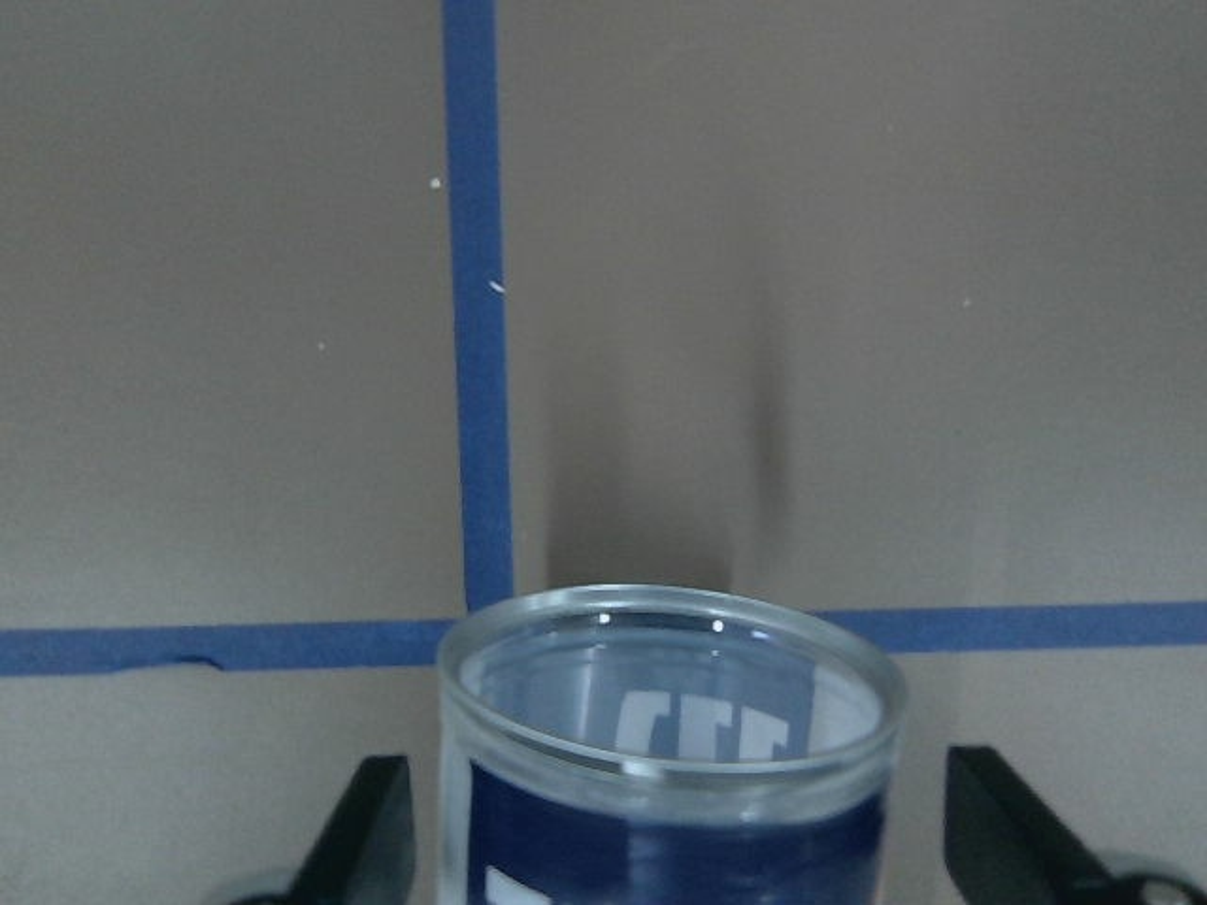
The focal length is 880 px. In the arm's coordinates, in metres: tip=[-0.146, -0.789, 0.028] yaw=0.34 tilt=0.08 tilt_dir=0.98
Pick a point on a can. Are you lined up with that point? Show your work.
Can: pixel (676, 687)
Going straight down, the gripper lands at: (671, 768)
Gap right in the image ≈ 0.004 m
Gap up in the image ≈ 0.008 m
Image right, in the arm's axes = (cos(yaw), sin(yaw)) = (cos(0.34), sin(0.34)) = (0.943, 0.333)
Image up, in the arm's axes = (-sin(yaw), cos(yaw)) = (-0.333, 0.943)
Move = gap right × image right + gap up × image up = 0.004 × (0.943, 0.333) + 0.008 × (-0.333, 0.943) = (0.001, 0.009) m
New position = tip + move = (-0.146, -0.789) + (0.001, 0.009) = (-0.145, -0.780) m
Length of the move = √(0.001² + 0.009²) = 0.009 m
Lined up (within 0.02 m)? 0.009 < 0.02, so yes
